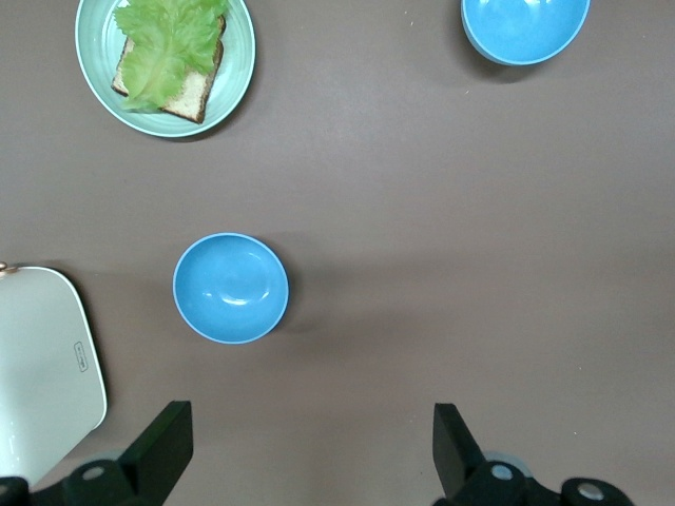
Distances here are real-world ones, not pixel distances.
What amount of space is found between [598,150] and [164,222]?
21.51 inches

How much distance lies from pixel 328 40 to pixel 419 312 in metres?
0.351

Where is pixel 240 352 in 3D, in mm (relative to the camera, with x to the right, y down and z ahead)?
(-133, 127, 546)

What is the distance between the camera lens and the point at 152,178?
0.503m

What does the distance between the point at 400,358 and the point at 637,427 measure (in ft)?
1.157

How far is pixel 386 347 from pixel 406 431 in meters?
0.130

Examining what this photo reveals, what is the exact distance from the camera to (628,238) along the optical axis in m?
0.518

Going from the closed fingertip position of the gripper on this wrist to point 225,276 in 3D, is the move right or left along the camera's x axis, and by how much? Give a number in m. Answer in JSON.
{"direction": "left", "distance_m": 0.133}

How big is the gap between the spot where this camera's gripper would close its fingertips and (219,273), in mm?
370

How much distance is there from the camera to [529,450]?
575 millimetres

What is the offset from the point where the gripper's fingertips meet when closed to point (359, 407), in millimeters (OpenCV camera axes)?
(36, 144, 397)

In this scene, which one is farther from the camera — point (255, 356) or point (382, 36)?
point (255, 356)

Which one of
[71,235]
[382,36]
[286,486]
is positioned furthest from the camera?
[286,486]

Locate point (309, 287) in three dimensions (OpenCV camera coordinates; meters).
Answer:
(-0.040, 0.038, 0.529)

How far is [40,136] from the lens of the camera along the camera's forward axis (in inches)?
19.39

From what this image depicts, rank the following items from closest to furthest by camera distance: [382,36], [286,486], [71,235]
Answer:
[382,36]
[71,235]
[286,486]

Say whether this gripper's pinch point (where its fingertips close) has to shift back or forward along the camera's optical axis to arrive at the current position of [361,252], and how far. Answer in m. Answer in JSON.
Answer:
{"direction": "forward", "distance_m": 0.356}

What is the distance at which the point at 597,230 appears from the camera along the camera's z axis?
516mm

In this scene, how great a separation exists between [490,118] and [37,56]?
0.541 m

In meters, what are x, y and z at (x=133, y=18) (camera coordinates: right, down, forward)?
(-0.223, -0.257, 0.436)

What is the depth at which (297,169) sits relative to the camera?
50.1cm

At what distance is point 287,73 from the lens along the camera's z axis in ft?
1.577

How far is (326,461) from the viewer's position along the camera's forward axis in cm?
57.7

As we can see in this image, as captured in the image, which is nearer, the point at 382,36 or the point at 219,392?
the point at 382,36

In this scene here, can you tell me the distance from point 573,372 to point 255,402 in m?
0.435

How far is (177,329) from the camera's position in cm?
53.9
